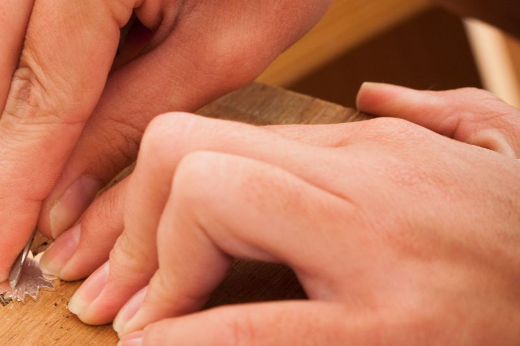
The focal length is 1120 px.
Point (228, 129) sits twenty-three centimetres from the camera.
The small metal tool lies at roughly twenty-seven centimetres from the camera.
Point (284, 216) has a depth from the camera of twenty-two centimetres.
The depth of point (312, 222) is twenty-two centimetres.
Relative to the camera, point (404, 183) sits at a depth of twenty-three centimetres.
